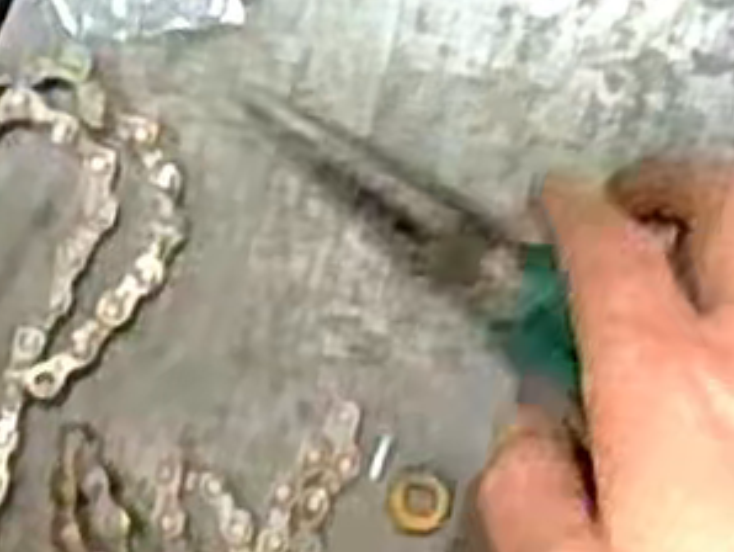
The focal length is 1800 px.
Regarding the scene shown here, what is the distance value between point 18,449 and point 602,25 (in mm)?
186

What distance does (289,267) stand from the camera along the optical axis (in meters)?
0.474

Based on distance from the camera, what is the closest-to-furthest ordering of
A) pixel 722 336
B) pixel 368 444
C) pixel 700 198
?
pixel 722 336, pixel 700 198, pixel 368 444

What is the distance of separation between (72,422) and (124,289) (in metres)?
0.037

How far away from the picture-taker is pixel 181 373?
1.556ft

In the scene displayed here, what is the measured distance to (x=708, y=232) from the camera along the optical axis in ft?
1.229

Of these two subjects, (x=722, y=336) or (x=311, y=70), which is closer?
(x=722, y=336)

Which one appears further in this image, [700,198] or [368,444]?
[368,444]

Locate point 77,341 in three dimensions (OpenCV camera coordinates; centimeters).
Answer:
(-7.4, 1.7, 46.8)

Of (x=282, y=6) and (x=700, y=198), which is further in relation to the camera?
(x=282, y=6)

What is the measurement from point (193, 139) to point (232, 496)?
93 mm

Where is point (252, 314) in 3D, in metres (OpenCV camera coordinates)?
(-0.030, 0.010, 0.474)

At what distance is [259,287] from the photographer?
474 mm

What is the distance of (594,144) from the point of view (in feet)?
1.538

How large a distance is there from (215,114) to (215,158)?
0.011 m

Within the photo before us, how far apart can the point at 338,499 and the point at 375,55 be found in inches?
4.57

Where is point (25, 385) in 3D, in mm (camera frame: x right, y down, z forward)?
(-86, 28, 463)

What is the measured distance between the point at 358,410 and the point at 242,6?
10.7 cm

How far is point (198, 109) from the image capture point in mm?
475

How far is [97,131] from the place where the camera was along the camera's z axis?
18.48 inches

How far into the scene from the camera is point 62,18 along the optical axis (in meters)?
0.469

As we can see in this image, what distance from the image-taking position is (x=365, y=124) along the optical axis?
473mm

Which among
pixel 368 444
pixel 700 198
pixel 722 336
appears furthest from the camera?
pixel 368 444
